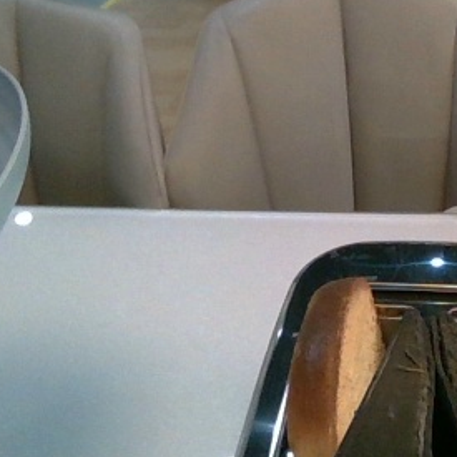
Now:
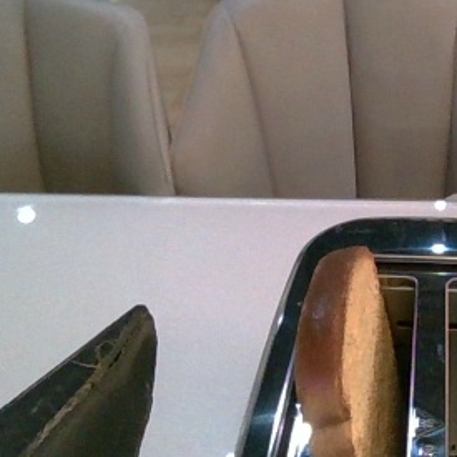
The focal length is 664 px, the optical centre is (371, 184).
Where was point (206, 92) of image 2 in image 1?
[201, 101]
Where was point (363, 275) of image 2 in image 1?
[359, 308]
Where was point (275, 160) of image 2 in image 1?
[271, 169]
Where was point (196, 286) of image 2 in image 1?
[190, 303]
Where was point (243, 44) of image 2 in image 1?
[239, 52]
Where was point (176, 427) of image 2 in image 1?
[169, 452]
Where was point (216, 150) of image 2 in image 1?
[212, 161]
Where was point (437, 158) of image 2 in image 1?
[436, 168]
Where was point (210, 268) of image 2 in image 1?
[204, 284]
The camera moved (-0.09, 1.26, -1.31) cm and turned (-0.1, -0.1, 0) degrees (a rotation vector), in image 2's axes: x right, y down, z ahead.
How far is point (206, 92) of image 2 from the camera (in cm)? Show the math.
Same point in image 1: (201, 101)
Lens distortion: small
With the camera's turn undone = (201, 101) rotated by (0.1, 0.1, 0) degrees = (202, 100)
Disparity in y = 100 - 92 = 8 px, too small to triangulate
Depth ≈ 82.4 cm
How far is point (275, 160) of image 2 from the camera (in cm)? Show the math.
Same point in image 1: (271, 169)
Lens distortion: small
With the camera's turn undone = (271, 169) rotated by (0.1, 0.1, 0) degrees = (272, 168)
Disparity in y = 168 - 160 = 8 px, too small to triangulate
Depth ≈ 90.6 cm
